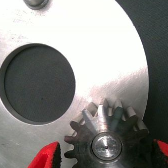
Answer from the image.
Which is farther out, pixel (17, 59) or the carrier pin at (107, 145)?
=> That would be pixel (17, 59).
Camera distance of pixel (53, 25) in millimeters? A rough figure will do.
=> I'd say 117 millimetres.
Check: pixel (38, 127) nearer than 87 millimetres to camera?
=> no
